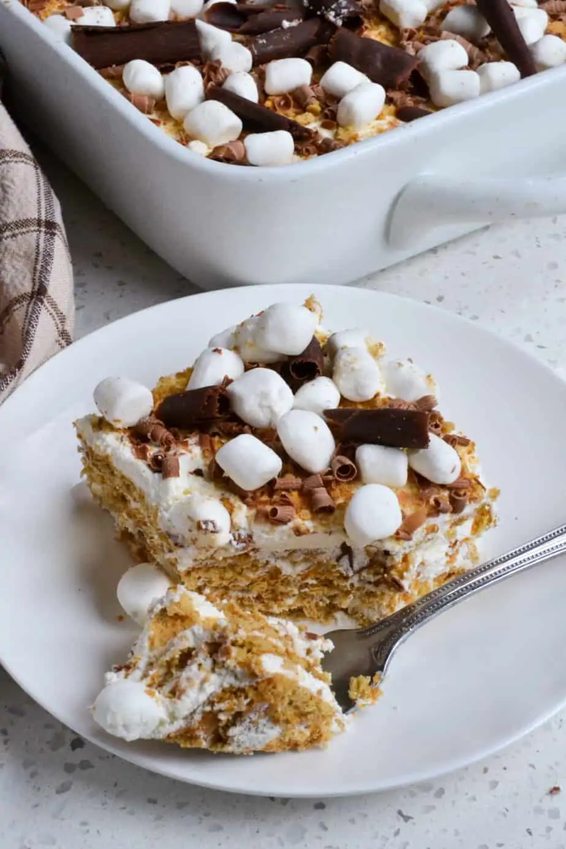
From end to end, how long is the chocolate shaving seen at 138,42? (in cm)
3.3 centimeters
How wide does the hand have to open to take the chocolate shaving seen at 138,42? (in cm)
0.9 centimeters
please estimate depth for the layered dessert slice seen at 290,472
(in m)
0.358 meters
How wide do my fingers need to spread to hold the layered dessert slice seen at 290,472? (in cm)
6.6 centimeters
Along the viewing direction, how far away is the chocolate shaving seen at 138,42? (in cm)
43.1 centimeters
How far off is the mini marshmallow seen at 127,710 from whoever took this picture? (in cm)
32.4 centimeters
